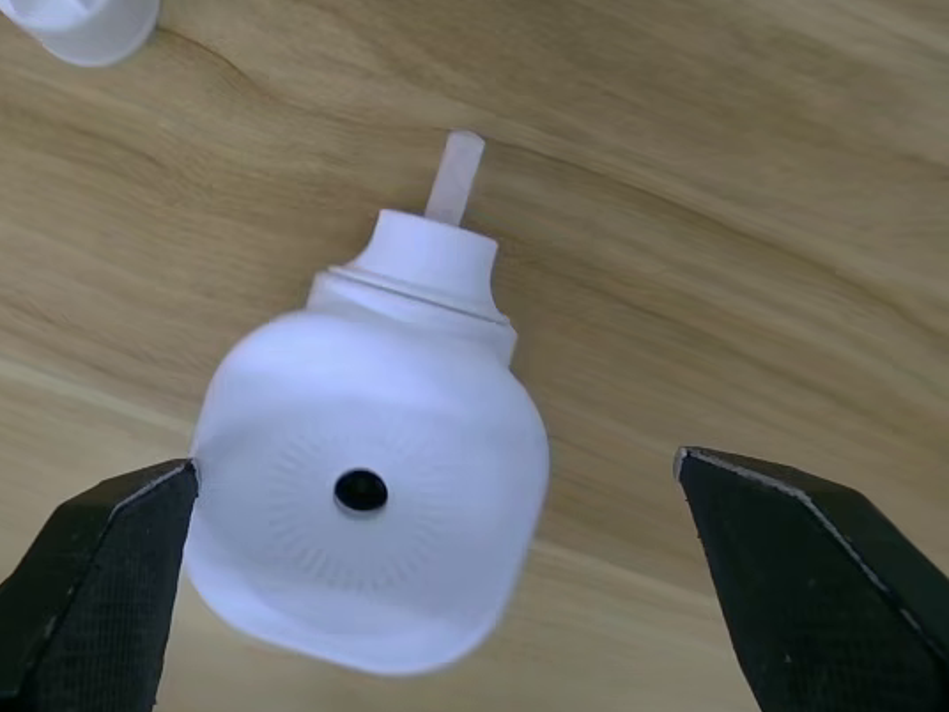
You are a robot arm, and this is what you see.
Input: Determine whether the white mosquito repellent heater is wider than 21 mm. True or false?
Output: True
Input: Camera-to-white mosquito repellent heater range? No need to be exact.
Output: ~101 mm
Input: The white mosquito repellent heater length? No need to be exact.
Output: ~93 mm
